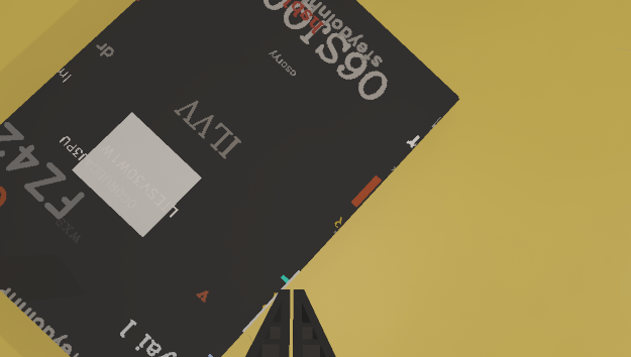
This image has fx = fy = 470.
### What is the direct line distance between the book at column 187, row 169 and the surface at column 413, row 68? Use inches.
About 4.3 inches.

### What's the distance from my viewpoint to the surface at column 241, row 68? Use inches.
I'd say 8.1 inches.

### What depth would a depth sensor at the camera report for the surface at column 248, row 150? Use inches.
Roughly 7.9 inches.

